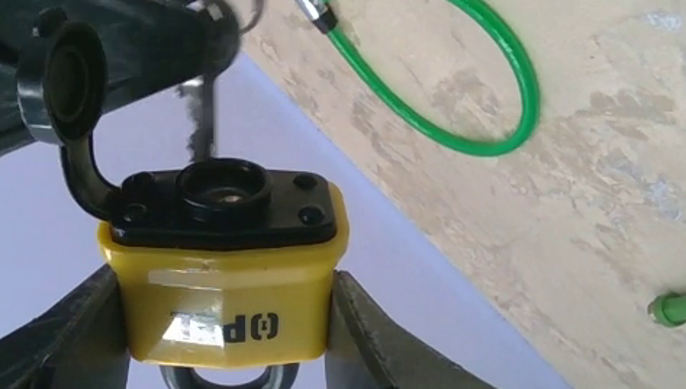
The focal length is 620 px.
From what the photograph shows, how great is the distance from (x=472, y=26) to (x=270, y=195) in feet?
1.365

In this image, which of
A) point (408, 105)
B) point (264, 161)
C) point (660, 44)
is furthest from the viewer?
point (264, 161)

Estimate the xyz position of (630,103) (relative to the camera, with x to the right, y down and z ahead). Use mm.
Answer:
(195, -63, 453)

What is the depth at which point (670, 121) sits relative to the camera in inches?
17.36

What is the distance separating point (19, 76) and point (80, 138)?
1.6cm

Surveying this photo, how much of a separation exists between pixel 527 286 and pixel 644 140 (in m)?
0.289

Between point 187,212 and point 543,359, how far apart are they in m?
0.815

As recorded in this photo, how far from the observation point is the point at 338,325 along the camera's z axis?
0.117m

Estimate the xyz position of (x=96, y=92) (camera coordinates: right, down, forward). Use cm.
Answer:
(-4.9, -2.0, 11.7)

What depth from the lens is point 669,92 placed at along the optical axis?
426mm

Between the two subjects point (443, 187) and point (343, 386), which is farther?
point (443, 187)

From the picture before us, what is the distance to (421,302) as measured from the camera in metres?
0.828

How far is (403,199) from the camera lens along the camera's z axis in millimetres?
779

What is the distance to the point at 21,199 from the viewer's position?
28.09 inches

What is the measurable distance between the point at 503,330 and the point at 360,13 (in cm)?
47.4

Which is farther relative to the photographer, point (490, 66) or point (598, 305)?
point (598, 305)

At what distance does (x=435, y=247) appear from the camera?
85.1cm

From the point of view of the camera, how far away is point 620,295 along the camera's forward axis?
0.613m

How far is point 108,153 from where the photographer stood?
2.503 ft

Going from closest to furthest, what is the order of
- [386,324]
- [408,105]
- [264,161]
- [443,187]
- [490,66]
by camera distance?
[386,324]
[490,66]
[408,105]
[443,187]
[264,161]

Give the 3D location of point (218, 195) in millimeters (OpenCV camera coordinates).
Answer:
(-26, 0, 127)

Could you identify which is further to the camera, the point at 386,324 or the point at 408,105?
the point at 408,105

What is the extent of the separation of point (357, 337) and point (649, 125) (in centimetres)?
41.5
